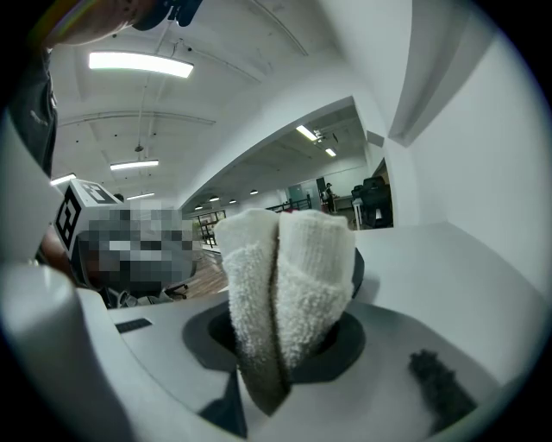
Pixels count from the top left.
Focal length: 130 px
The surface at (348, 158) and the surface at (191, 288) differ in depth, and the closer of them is the surface at (191, 288).
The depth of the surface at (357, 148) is 448 centimeters.
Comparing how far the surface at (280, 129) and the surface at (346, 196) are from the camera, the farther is the surface at (346, 196).
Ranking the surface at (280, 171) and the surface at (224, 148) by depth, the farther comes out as the surface at (280, 171).
